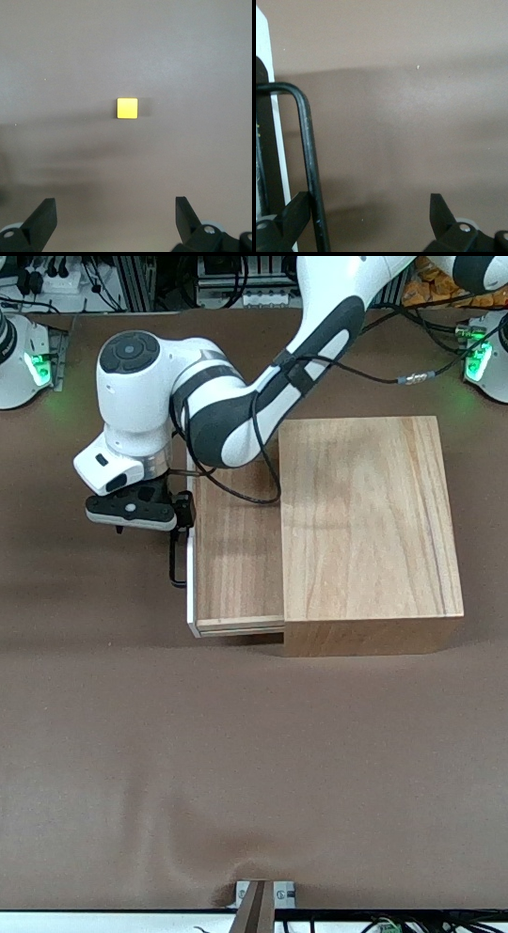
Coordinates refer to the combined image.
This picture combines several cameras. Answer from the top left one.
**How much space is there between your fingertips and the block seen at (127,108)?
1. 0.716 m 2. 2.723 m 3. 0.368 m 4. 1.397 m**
3. 0.368 m

